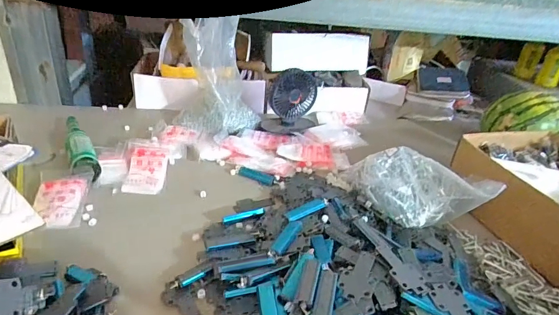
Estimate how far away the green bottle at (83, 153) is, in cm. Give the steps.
Edge pixels: (72, 116), (92, 182)
Real span ~ 14.2 cm
Span in the image = sqrt((92 - 72)**2 + (182 - 116)**2) = 69 px
Focal length ~ 380 px
Depth = focal length * real span / span in the image = 380 * 14.2 / 69 = 78.2 cm
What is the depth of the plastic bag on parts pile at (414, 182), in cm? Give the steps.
Edge pixels: (342, 174), (505, 188)
Real span ~ 30.4 cm
Span in the image = sqrt((505 - 342)**2 + (188 - 174)**2) = 164 px
Depth = focal length * real span / span in the image = 380 * 30.4 / 164 = 70.4 cm
